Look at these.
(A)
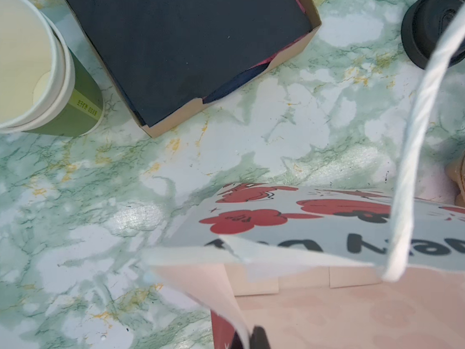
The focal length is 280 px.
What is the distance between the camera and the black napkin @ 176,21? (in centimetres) about 27.8 cm
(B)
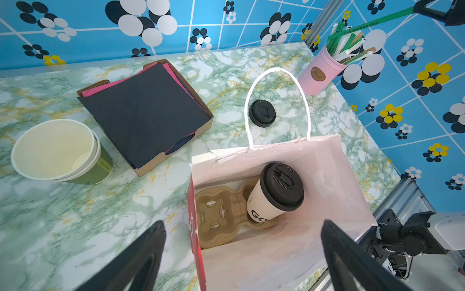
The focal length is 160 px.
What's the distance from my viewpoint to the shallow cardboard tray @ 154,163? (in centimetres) about 36.4 cm
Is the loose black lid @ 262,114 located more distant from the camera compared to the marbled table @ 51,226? yes
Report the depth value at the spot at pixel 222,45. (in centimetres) about 60.2 cm
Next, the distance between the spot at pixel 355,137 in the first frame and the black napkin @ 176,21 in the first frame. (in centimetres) about 23.8 cm
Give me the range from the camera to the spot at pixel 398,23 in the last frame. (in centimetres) about 54.2 cm
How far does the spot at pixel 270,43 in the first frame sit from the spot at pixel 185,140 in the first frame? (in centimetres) about 13.2 cm
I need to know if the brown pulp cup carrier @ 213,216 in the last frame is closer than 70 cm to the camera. yes
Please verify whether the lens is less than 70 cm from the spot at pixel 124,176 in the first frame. yes
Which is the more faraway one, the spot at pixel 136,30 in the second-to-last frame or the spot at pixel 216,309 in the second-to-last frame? the spot at pixel 136,30 in the second-to-last frame
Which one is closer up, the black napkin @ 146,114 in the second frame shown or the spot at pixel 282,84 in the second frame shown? the black napkin @ 146,114 in the second frame shown
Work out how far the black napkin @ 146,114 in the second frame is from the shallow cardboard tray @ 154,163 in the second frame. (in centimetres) about 10.9 cm
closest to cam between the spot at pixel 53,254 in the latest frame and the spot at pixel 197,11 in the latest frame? the spot at pixel 53,254 in the latest frame
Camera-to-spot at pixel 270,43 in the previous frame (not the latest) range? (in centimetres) about 28.7 cm
